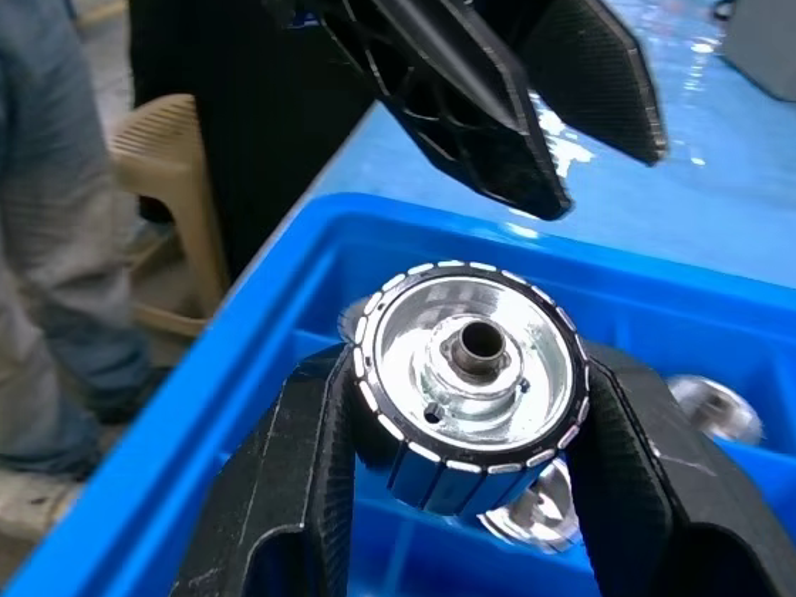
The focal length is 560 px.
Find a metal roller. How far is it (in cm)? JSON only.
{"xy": [472, 364], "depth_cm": 8.0}
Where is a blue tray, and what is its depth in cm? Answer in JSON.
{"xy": [795, 375], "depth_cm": 18.7}
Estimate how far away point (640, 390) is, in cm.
7.6
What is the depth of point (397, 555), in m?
0.151
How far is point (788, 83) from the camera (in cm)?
48.8
